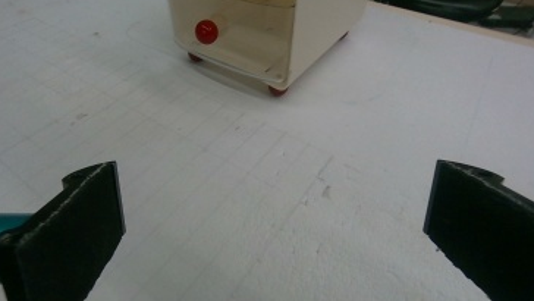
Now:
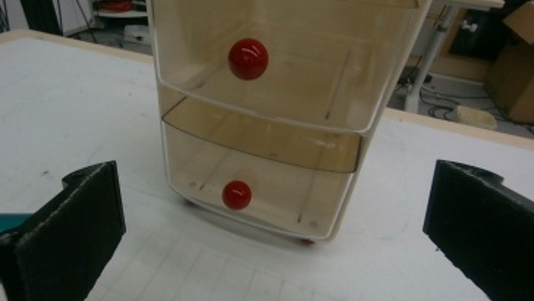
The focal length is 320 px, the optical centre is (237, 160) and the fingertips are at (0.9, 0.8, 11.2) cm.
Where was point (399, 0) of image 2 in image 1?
out of view
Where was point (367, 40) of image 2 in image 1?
out of view
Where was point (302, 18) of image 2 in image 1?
out of view
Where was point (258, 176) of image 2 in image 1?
[228, 23]
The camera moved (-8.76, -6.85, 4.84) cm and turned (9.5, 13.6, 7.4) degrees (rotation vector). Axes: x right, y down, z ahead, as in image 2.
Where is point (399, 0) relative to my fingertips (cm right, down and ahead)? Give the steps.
Same point in image 1: out of view, so can't triangulate
Depth ≈ 12.4 cm
Right of the camera ≈ 6.4 cm
Down from the camera ≈ -6.3 cm
Offset = (right, down, depth) − fingertips = (6.4, -6.3, 12.4) − (0.9, 0.8, 11.2) = (5.5, -7.1, 1.2) cm
Would the fingertips close on that exact spot? no
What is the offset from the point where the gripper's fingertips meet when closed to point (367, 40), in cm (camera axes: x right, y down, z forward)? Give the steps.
Same point in image 1: out of view, so can't triangulate
Depth ≈ 13.2 cm
Right of the camera = (x − centre x) × depth ÷ focal length = (367 − 237) × 13.2 ÷ 320 = 5.4 cm
Down from the camera = (y − centre y) × depth ÷ focal length = (40 − 160) × 13.2 ÷ 320 = -5.0 cm
Offset = (right, down, depth) − fingertips = (5.4, -5.0, 13.2) − (0.9, 0.8, 11.2) = (4.5, -5.8, 2.0) cm
Would the fingertips close on that exact spot? no
